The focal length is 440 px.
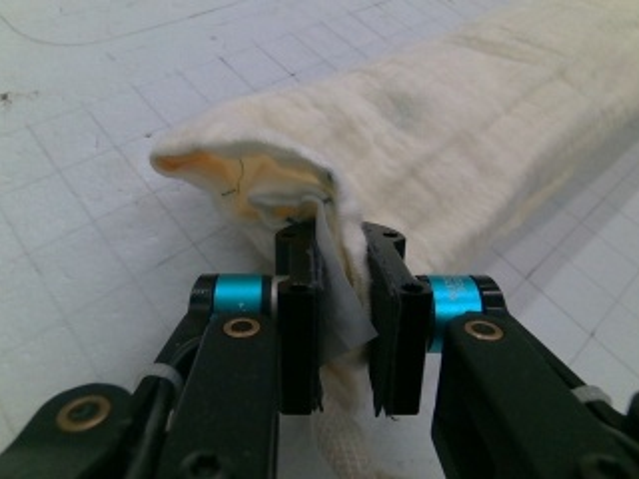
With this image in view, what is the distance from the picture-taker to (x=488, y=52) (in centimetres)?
16.5

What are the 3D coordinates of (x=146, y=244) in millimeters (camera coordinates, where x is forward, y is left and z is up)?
(125, 51, -1)

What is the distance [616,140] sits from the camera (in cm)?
19.8

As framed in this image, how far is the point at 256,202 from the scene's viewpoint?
9.7 cm

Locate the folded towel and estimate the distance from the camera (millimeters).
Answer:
(508, 110), 137 millimeters

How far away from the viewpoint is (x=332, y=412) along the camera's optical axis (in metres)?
0.09

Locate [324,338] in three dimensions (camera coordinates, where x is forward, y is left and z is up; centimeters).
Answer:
(8.6, -0.1, -2.0)

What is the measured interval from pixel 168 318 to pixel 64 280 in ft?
0.10

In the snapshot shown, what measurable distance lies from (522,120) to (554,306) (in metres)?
0.06

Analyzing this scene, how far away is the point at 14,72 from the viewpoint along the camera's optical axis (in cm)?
15.4

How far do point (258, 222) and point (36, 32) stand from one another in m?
0.14

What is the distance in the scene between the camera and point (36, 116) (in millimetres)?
144

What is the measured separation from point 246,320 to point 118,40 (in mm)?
159

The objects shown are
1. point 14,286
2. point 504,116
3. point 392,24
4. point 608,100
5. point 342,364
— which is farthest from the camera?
point 392,24

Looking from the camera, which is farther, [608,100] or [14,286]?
[608,100]

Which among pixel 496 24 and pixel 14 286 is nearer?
pixel 14 286

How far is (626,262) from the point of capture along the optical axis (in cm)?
15.7

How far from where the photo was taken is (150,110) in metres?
0.16
